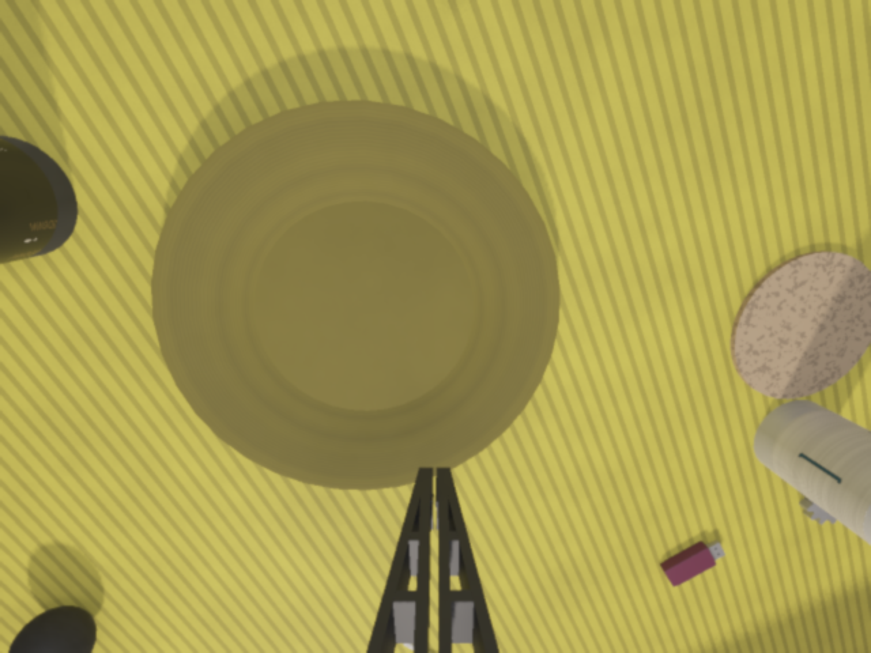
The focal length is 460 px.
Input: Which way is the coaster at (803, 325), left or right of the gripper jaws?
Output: right
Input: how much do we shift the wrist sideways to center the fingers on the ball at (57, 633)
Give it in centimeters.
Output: 22.3 centimeters left
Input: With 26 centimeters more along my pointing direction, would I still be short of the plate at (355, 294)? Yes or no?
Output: no
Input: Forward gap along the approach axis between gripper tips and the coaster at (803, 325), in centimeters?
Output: 15.0 centimeters
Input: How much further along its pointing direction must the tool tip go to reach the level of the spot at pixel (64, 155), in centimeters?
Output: 12.2 centimeters
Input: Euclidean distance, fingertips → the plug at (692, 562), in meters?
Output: 0.291 meters
